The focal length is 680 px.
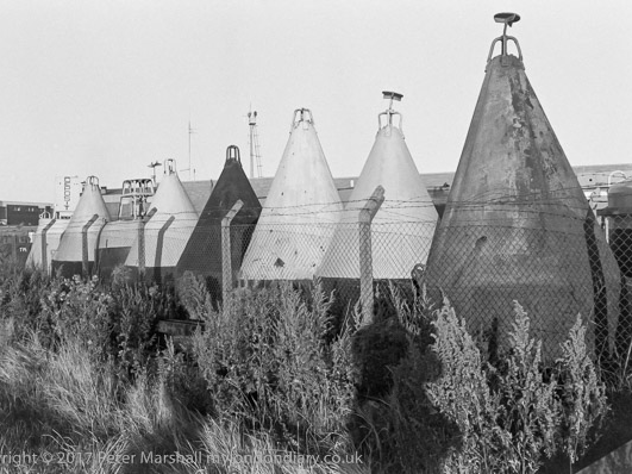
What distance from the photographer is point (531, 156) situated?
5042 millimetres

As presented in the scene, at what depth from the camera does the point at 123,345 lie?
6070 mm

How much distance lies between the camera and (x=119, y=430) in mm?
4524

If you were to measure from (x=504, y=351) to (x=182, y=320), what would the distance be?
3755mm

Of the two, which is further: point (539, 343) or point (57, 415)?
point (57, 415)

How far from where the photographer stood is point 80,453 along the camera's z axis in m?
3.99

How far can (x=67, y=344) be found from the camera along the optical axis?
6.26 metres

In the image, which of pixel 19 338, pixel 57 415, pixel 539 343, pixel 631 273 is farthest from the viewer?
pixel 19 338

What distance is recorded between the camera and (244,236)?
8.69 meters

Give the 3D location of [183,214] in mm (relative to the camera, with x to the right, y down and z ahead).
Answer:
(-2239, -373, 11436)

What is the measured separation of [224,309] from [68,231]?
8.64 meters

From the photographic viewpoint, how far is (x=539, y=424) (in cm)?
336

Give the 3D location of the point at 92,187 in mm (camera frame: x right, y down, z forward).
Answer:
(-4738, -1046, 14267)

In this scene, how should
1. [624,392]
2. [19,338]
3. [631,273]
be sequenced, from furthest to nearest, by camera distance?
[19,338]
[631,273]
[624,392]

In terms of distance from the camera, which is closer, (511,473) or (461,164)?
(511,473)

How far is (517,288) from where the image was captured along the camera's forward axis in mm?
4661

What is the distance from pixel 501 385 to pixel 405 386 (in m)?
0.51

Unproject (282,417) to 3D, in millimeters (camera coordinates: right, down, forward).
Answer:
(-215, 1161, 4353)

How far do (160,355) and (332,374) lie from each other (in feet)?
7.73

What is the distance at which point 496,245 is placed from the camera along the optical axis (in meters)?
4.85

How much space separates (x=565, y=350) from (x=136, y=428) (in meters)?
2.72

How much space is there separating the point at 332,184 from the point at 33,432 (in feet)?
15.4

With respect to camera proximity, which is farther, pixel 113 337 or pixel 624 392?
pixel 113 337
